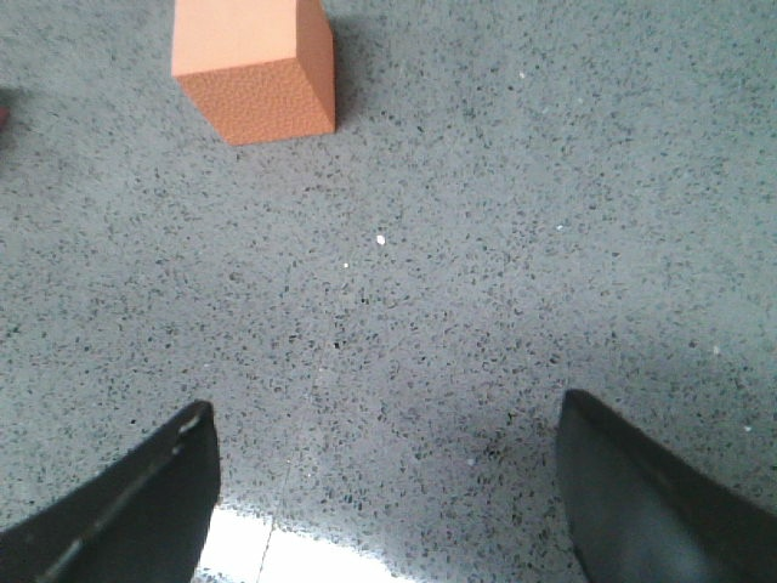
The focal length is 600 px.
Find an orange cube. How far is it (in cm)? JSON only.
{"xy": [251, 60], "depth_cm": 26.5}
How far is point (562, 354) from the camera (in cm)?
25.7
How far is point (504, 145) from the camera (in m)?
0.29
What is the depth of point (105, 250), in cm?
31.9
